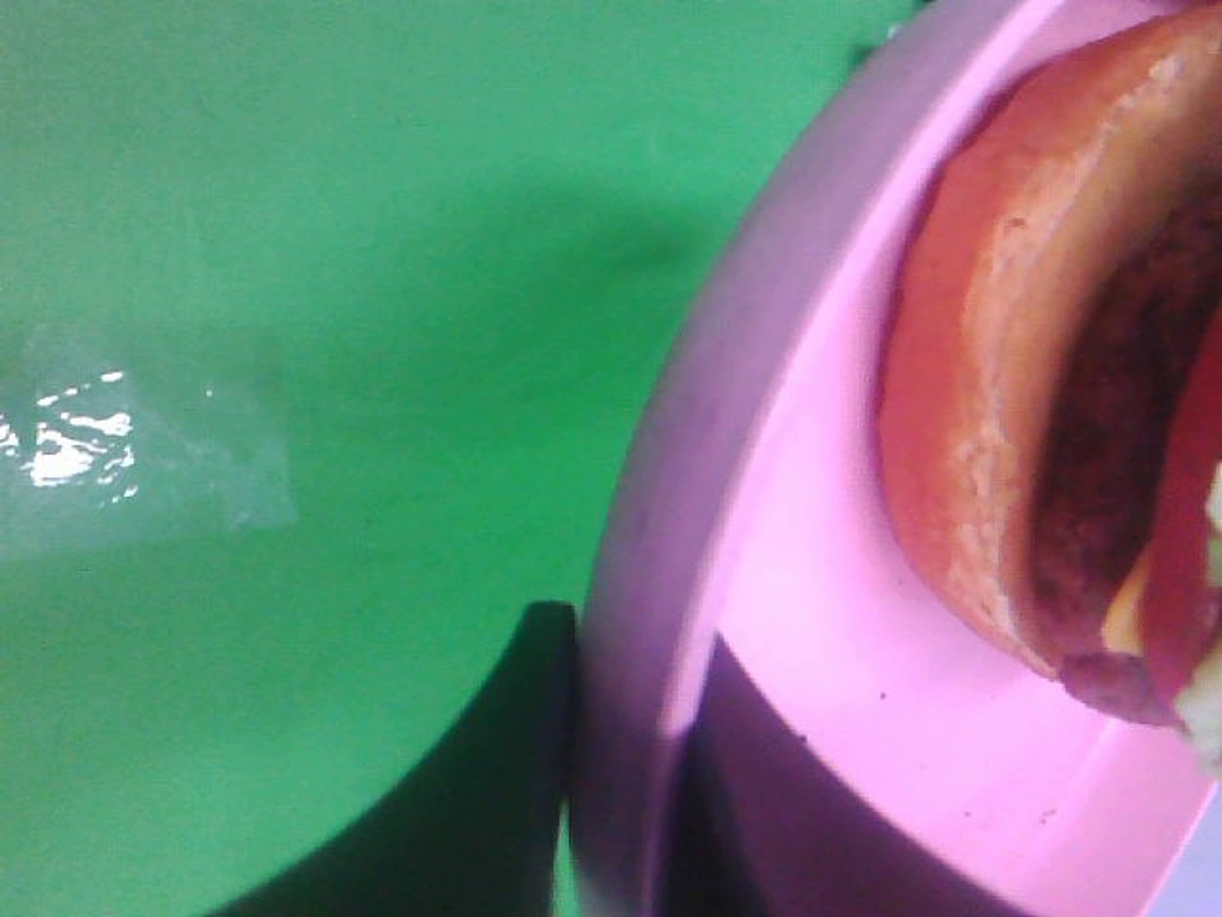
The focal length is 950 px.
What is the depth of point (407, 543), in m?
0.289
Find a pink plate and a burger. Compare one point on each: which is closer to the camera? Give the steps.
Pink plate: at (1062, 820), depth ≈ 19.2 cm
Burger: at (1051, 400), depth ≈ 11.9 cm
Compare the depths: 11.9 < 19.2
Closer: burger
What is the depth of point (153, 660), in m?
0.250
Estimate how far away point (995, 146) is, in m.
0.115
